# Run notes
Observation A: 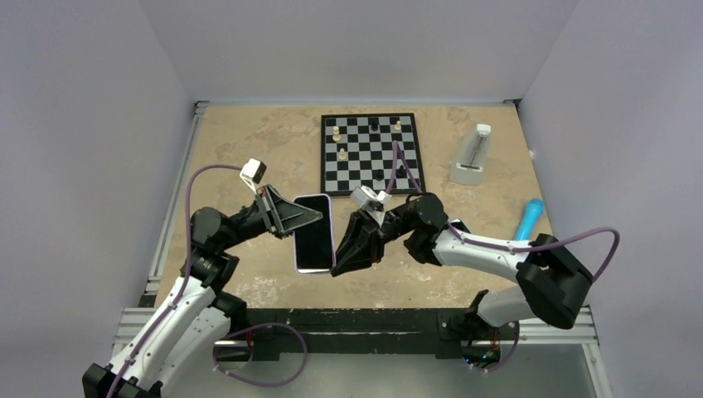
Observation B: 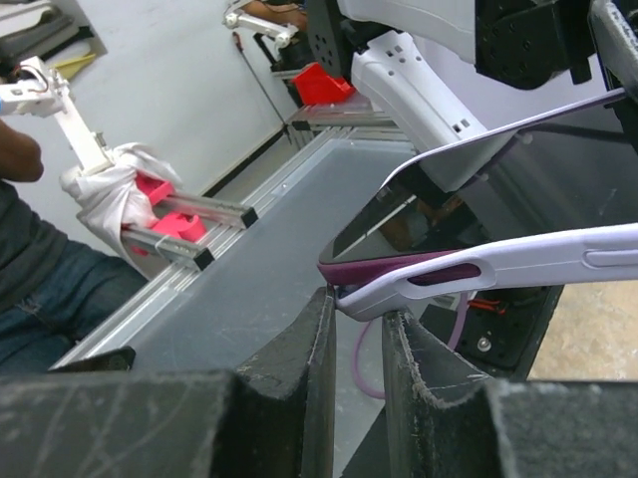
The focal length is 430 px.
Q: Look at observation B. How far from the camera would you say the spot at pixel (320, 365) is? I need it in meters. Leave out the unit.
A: 0.083
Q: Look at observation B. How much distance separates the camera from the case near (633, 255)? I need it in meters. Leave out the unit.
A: 0.071
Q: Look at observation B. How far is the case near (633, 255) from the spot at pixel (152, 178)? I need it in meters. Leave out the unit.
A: 0.942
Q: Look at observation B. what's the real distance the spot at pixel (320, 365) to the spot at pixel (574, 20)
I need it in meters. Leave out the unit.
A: 0.231
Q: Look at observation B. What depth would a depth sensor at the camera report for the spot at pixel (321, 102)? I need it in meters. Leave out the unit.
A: 1.234
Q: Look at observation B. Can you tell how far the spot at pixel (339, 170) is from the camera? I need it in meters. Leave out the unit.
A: 0.808
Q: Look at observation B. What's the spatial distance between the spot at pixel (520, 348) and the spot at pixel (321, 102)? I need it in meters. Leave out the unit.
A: 0.985
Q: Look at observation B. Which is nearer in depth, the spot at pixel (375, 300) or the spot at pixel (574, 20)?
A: spot at pixel (375, 300)
